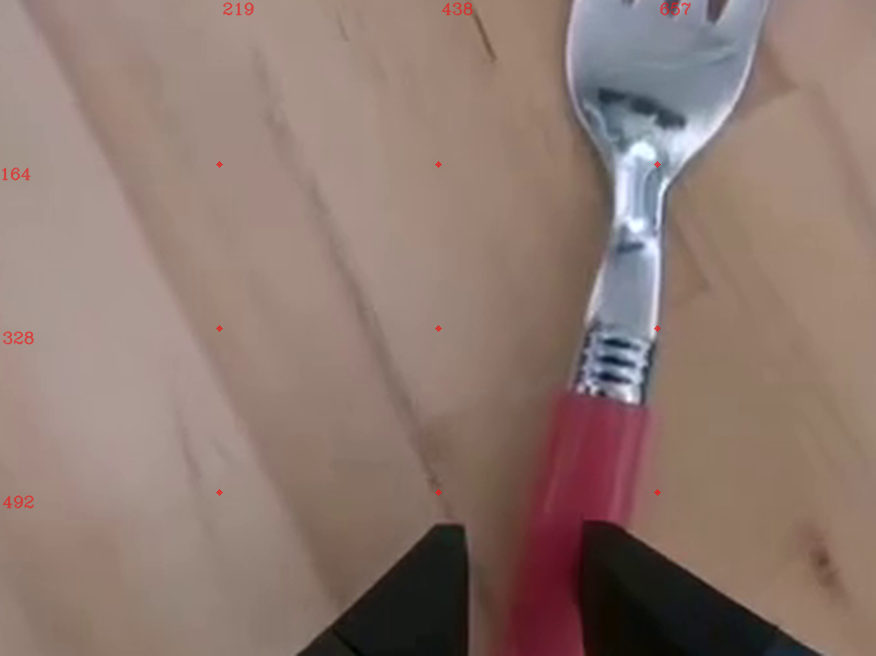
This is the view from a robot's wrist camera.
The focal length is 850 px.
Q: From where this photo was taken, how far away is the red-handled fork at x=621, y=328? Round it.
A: Roughly 4 inches
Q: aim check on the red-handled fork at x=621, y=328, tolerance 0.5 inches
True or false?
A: False
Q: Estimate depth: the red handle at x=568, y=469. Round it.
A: Roughly 4 inches
